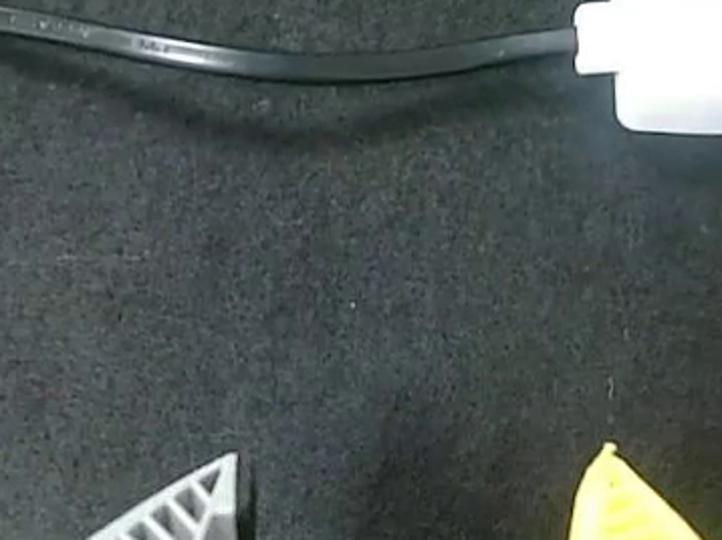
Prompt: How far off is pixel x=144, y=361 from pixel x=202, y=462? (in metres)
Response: roughly 0.021 metres

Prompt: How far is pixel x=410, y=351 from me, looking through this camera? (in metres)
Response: roughly 0.162 metres

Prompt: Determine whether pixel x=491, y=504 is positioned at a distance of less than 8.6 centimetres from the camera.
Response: no

